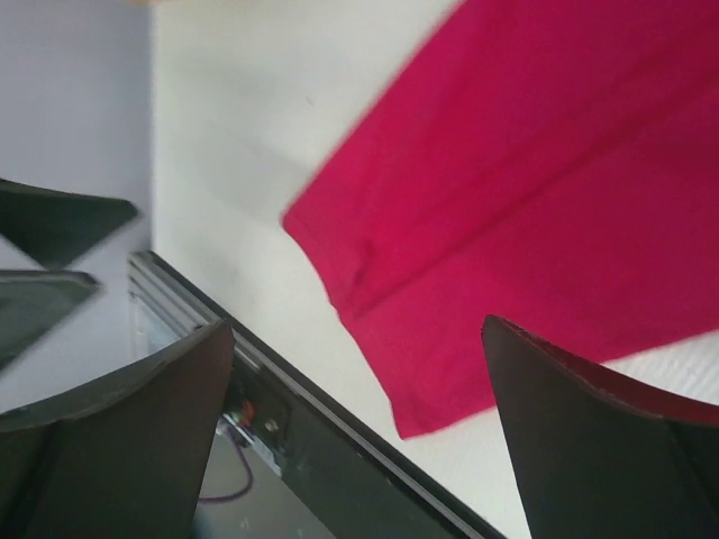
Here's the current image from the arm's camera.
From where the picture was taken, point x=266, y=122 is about 43.4 centimetres away.
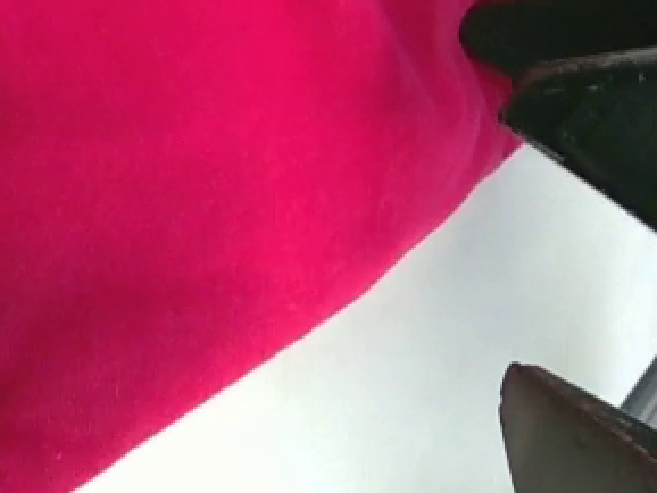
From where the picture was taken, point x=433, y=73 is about 24.4 centimetres away.
